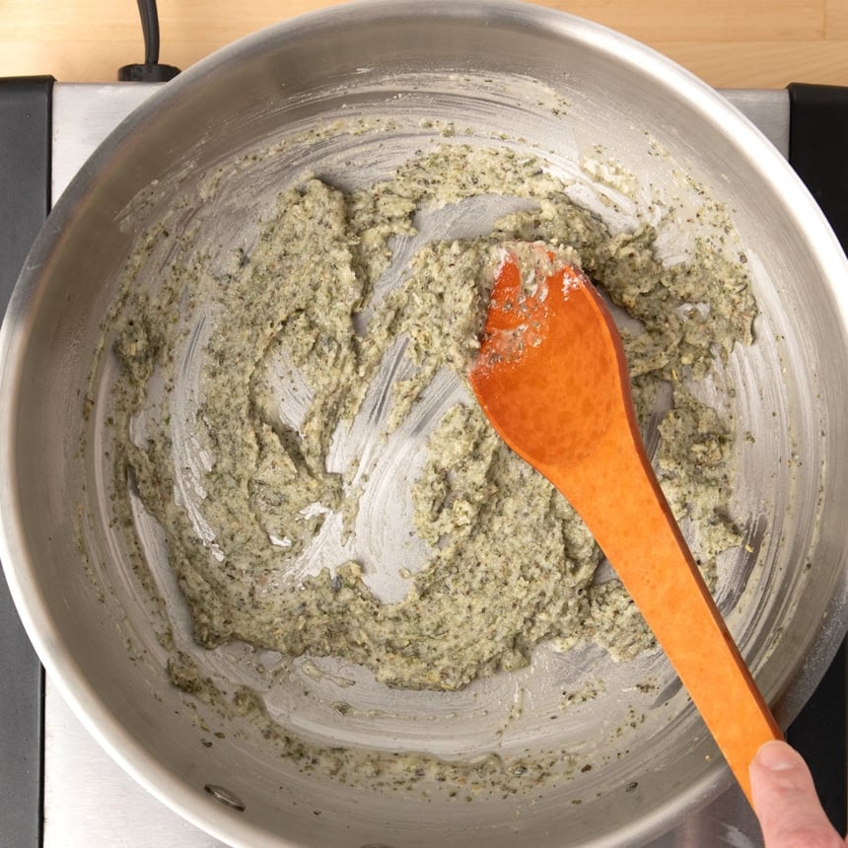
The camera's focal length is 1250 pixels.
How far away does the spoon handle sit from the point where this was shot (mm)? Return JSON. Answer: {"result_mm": 416}
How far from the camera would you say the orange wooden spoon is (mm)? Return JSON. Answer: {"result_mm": 436}
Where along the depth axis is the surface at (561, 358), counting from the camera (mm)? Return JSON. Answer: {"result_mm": 458}
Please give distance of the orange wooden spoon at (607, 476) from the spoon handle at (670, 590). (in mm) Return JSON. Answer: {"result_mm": 46}
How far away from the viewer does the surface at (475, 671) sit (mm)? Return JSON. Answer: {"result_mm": 486}
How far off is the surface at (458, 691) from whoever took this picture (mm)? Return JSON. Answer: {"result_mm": 491}
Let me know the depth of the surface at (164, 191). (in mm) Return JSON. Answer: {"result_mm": 455}
